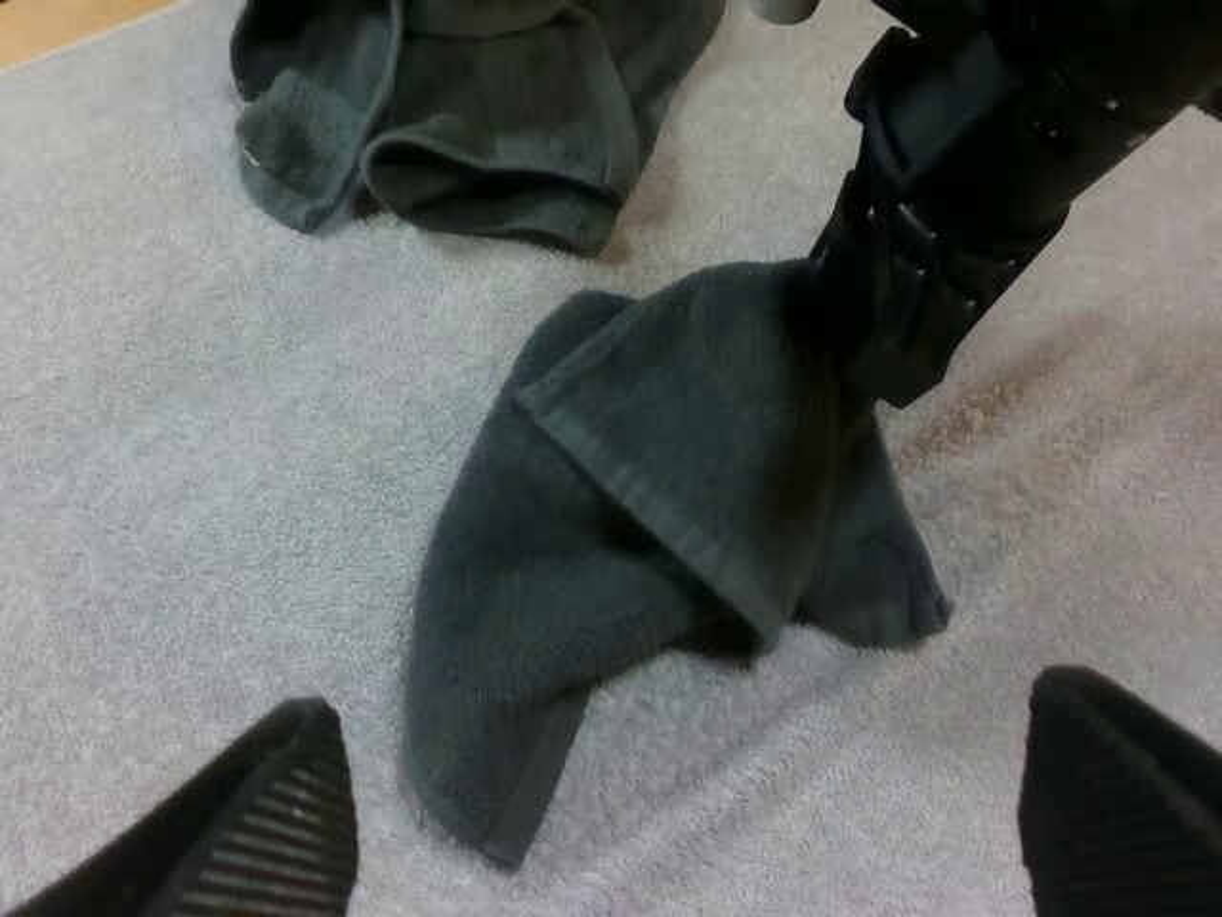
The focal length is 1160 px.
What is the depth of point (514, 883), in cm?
36.6
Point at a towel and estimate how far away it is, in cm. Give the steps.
Position in the image: (485, 119)
Edges: (237, 127), (659, 127)
Size in the image = 659 − 237 = 422 px
True size ≈ 19.5 cm
Distance = focal length × true size ÷ size in the image = 1160 × 19.5 ÷ 422 = 53.6 cm
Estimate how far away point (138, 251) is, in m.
0.501
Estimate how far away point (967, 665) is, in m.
0.424
